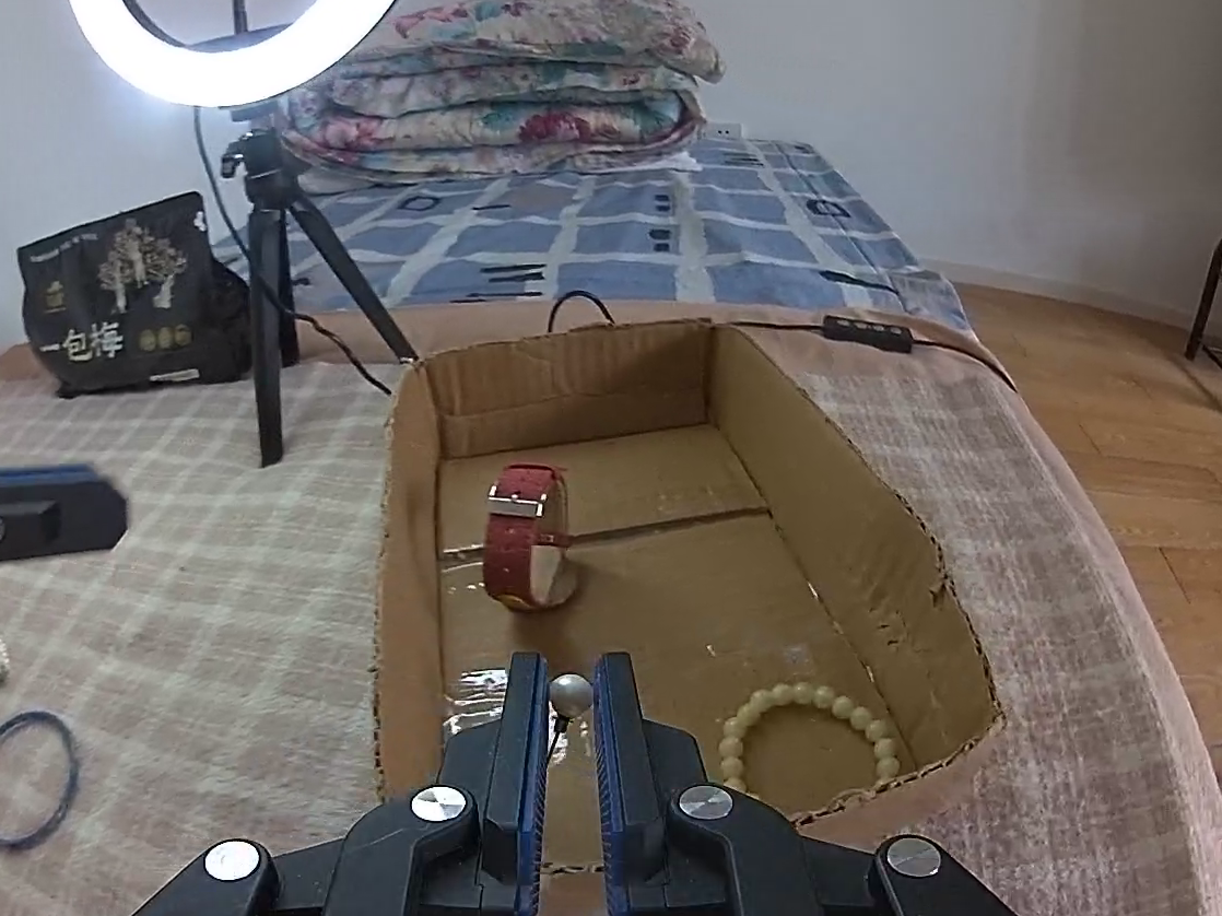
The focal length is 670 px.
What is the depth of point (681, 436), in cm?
35.8
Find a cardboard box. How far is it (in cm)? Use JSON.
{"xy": [744, 554], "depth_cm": 28.6}
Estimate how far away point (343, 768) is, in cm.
21.7
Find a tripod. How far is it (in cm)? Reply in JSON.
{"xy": [270, 169], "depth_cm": 33.9}
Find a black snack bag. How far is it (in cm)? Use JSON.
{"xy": [131, 303], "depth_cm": 43.3}
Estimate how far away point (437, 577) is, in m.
0.285
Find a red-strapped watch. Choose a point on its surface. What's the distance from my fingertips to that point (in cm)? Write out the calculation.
Where the fingertips would meet: at (575, 685), depth ≈ 12.9 cm
Red-strapped watch: at (526, 568), depth ≈ 23.3 cm
Forward = object depth - fingertip depth = 23.3 - 12.9 = 10.4 cm
Right of the fingertips ≈ -1.6 cm
Down from the fingertips ≈ -1.2 cm
Distance = √(forward² + right² + down²) = √(10.4² + (-1.6)² + (-1.2)²) = 10.6 cm
